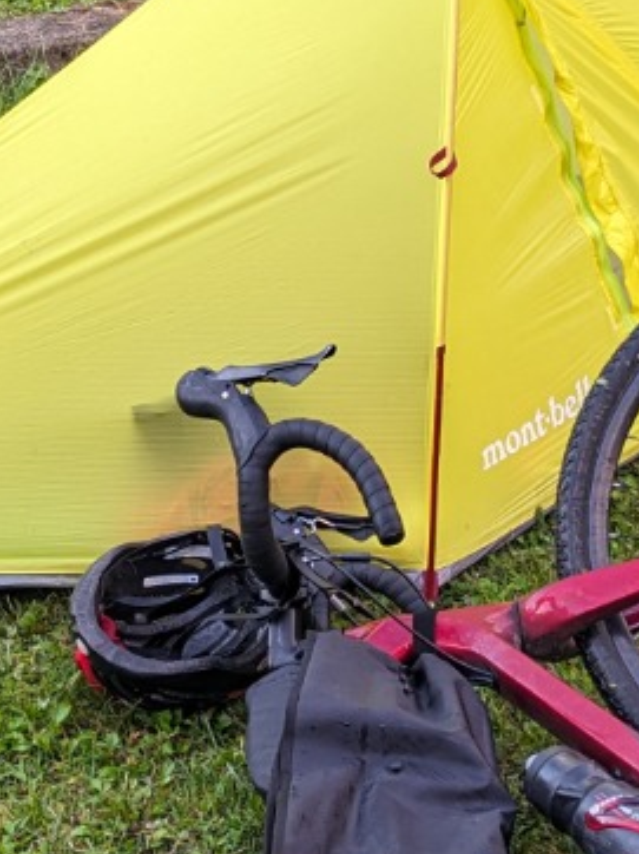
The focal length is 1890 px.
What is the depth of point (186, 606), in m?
3.010
